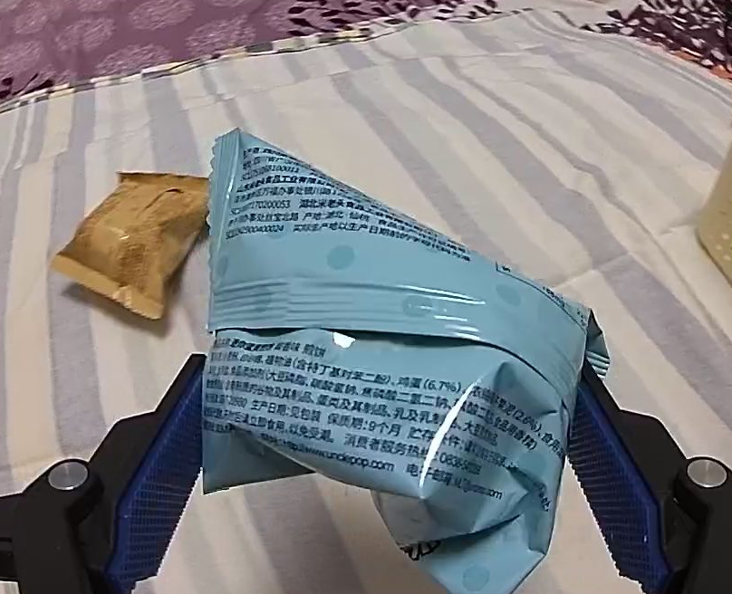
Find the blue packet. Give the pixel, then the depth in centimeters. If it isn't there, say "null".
column 379, row 351, 9.3 centimeters
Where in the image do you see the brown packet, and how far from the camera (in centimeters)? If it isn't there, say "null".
column 136, row 244, 27.4 centimeters
